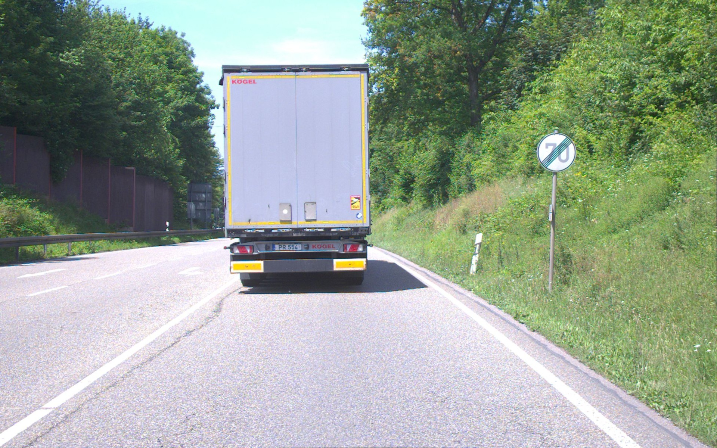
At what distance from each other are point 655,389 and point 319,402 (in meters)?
2.76

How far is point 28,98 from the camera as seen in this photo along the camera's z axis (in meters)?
57.6

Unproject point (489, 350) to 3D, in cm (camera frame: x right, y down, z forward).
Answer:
(140, 137, 1350)

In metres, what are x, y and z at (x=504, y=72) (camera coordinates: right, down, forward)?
(7.89, -7.72, 67.95)

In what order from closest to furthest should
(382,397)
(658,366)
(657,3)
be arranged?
(382,397) < (658,366) < (657,3)

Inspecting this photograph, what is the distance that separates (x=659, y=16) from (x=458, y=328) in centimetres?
1530

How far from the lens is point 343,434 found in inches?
341

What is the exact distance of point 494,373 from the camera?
38.5 feet

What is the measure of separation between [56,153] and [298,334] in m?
51.5

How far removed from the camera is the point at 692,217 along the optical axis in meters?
17.3

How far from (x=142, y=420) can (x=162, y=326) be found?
7.60 meters

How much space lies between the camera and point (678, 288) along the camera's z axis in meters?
15.5

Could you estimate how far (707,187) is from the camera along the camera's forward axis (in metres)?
19.8

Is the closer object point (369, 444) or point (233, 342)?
point (369, 444)

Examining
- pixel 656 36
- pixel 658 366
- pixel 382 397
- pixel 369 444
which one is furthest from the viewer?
pixel 656 36

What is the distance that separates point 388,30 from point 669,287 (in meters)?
51.9

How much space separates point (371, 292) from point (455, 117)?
1800 inches

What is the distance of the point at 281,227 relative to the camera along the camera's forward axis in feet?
71.5

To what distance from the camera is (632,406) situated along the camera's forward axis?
9.78 m

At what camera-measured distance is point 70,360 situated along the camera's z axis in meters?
13.1

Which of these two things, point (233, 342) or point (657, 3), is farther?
point (657, 3)

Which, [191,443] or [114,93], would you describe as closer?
[191,443]

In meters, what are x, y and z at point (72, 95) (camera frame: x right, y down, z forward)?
(-14.02, -6.07, 63.17)
